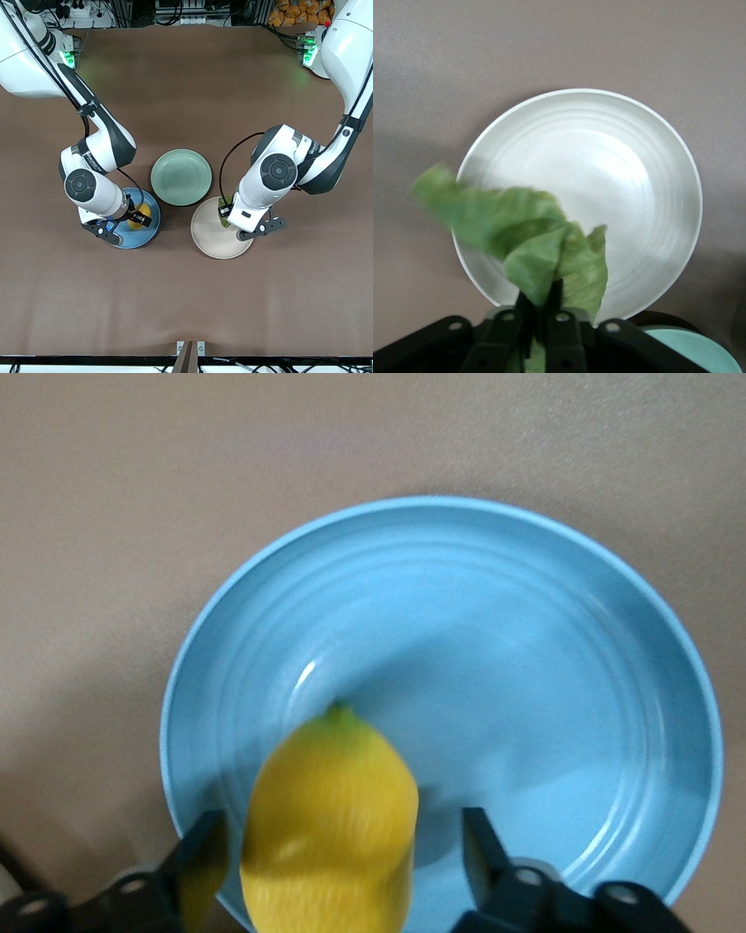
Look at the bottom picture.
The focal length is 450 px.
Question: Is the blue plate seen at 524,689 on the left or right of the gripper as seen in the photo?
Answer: right

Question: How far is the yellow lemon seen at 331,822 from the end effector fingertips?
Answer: roughly 3.1 centimetres

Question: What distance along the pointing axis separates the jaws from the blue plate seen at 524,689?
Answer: roughly 0.9 centimetres

